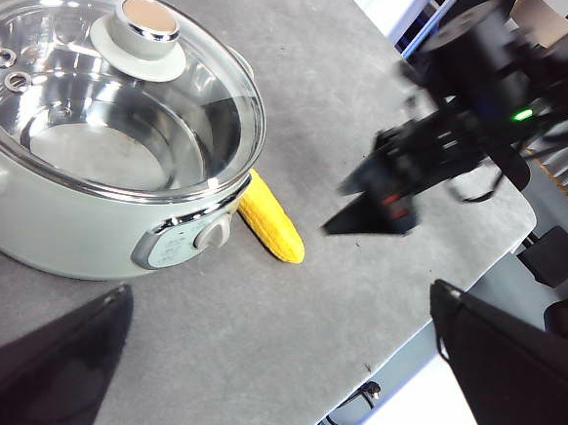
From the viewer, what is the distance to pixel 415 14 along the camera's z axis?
1.554 meters

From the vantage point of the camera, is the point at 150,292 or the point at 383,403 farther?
the point at 383,403

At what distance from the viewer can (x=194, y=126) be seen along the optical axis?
0.471 m

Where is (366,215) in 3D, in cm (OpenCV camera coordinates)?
(7.9, 0.3, 42.2)

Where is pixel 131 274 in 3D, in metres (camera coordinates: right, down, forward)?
(-0.127, 0.052, 0.370)

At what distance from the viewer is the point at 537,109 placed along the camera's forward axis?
32.4 centimetres

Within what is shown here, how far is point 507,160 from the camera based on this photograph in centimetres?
35.3

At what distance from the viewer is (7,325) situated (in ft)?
1.106

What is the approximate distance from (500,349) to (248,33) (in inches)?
28.96

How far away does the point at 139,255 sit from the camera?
1.110 ft

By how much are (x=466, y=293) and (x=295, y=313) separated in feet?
1.194

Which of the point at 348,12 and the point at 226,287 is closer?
the point at 226,287

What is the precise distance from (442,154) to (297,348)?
0.234 m

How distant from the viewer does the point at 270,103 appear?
0.665 metres

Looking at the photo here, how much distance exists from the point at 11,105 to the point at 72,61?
70mm

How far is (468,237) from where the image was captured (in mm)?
720

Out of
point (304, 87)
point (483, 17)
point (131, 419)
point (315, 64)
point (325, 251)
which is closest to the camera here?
point (483, 17)

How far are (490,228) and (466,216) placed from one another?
2.13 inches

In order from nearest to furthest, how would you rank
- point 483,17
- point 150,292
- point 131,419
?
point 483,17, point 131,419, point 150,292

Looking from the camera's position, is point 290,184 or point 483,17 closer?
point 483,17

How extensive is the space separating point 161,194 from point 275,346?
8.33 inches

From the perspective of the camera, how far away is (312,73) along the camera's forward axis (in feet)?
2.537

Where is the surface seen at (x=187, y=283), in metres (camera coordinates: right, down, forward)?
(-0.093, 0.069, 0.429)
